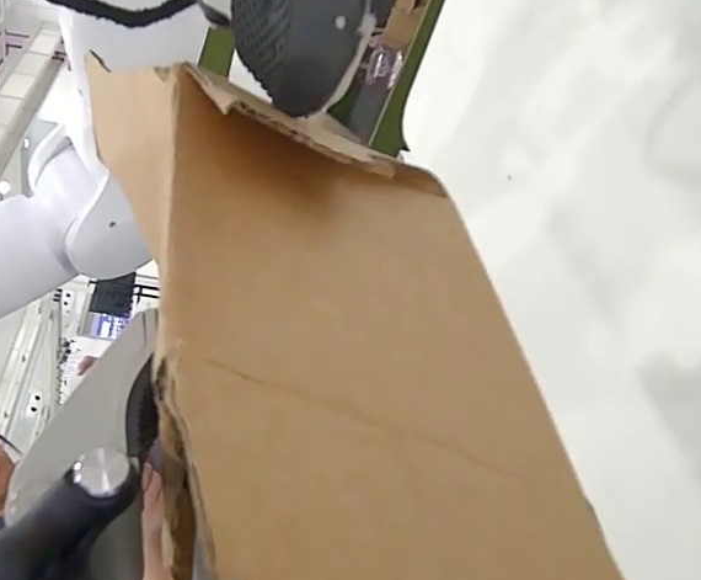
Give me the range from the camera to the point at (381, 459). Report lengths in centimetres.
8 centimetres.
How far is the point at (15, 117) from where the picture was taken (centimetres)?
566 centimetres.
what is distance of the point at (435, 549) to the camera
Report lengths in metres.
0.07 metres.
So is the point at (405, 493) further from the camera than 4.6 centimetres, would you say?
Yes.
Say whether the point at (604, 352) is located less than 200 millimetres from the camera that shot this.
No.
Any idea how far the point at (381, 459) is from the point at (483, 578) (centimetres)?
2 centimetres.
